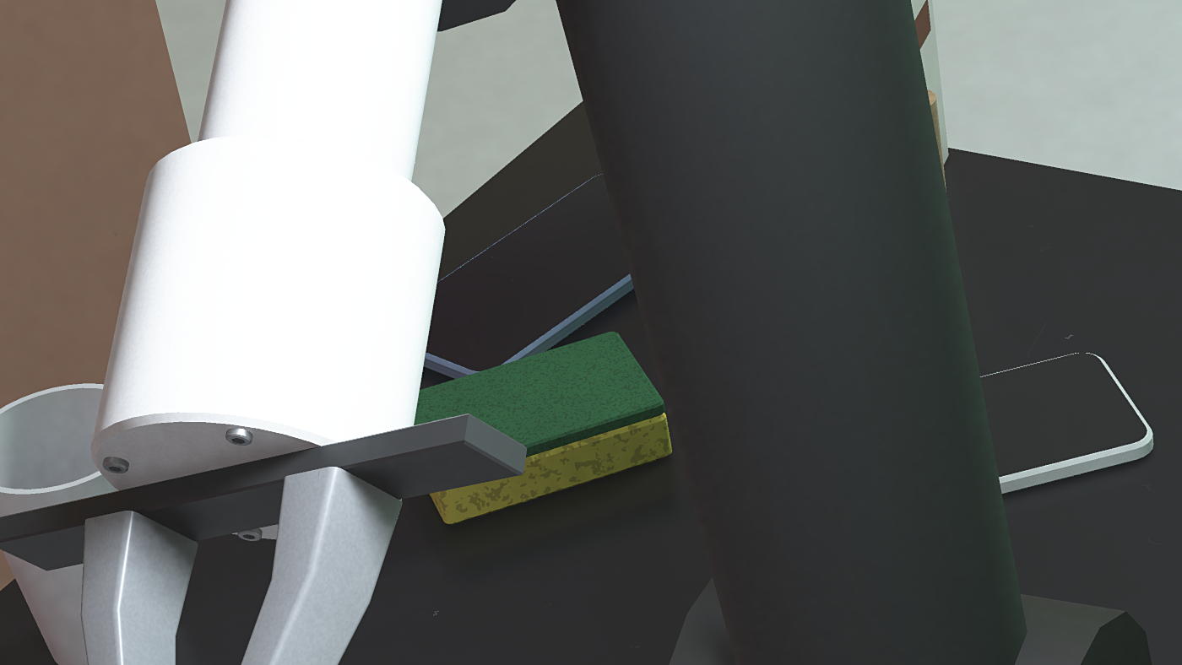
Query: Is the point at (181, 571) located more distant from the camera compared to the sponge at (558, 419)?
Result: no
Query: Say which is more distant from the camera: the phone at (530, 286) or the point at (1104, 516).
Result: the phone at (530, 286)
Query: Estimate the distance between the camera and the point at (838, 130). Roughly is fine. Spell it out.
Result: seventy-four centimetres
